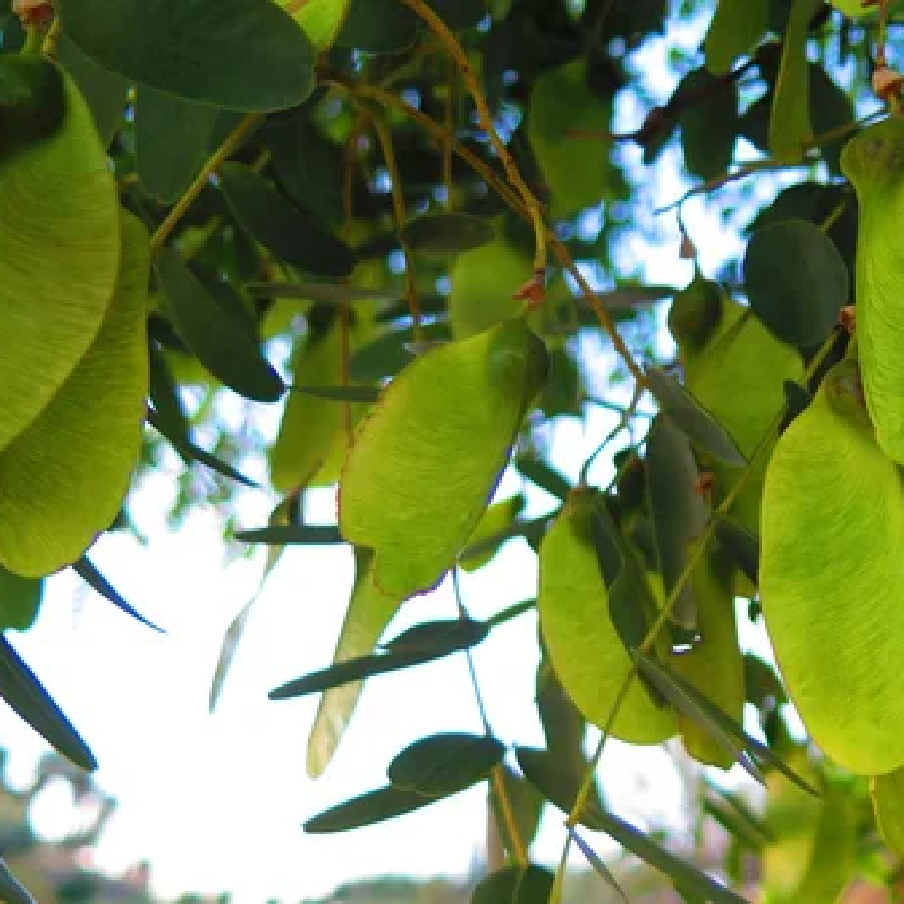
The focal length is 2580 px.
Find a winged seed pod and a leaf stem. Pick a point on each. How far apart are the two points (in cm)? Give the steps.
Winged seed pod: at (846, 583), depth ≈ 35.5 cm
Leaf stem: at (205, 178), depth ≈ 42.2 cm
Difference across the image ≈ 12.0 cm
Depth difference = 42.2 - 35.5 = 6.7 cm
Distance = √(difference across the image² + depth difference²) = √(12.0² + 6.7²) = 13.7 cm
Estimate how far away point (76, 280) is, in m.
0.342
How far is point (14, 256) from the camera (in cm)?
33.9
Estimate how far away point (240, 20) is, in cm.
36.2
